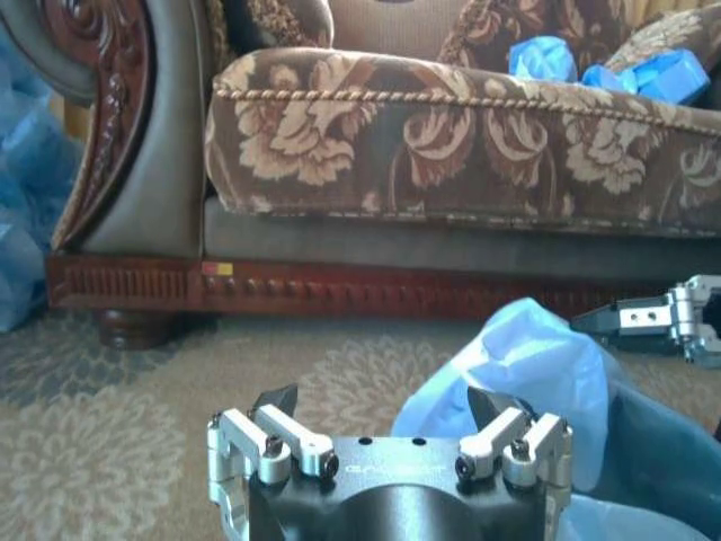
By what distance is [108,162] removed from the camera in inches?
24.87

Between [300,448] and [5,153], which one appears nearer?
[300,448]

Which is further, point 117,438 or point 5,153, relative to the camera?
point 5,153

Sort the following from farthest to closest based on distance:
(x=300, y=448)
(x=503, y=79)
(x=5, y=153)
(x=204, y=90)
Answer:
(x=5, y=153), (x=503, y=79), (x=204, y=90), (x=300, y=448)

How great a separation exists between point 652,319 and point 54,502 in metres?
0.690

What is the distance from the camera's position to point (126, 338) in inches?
29.36

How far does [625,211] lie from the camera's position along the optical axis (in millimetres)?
745

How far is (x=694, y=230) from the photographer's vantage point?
794mm

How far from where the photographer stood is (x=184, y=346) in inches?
30.70

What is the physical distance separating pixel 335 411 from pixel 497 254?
0.441 m

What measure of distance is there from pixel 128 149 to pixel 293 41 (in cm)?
33.1

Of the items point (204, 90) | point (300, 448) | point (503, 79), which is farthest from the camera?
point (503, 79)

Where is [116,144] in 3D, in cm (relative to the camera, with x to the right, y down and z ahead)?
(-42.8, -16.5, 62.5)

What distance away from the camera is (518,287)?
2.768 ft

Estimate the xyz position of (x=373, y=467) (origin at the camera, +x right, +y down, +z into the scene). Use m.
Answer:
(0.003, 0.048, 0.122)

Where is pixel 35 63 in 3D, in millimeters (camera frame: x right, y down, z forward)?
(-529, -251, 585)

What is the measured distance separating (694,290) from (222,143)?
60.4 centimetres

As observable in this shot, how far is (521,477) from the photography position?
11.8 centimetres

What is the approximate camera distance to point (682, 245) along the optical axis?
90.4cm

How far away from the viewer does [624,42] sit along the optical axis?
135.2cm

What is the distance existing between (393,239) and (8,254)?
0.773m

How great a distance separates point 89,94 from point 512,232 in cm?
82.3
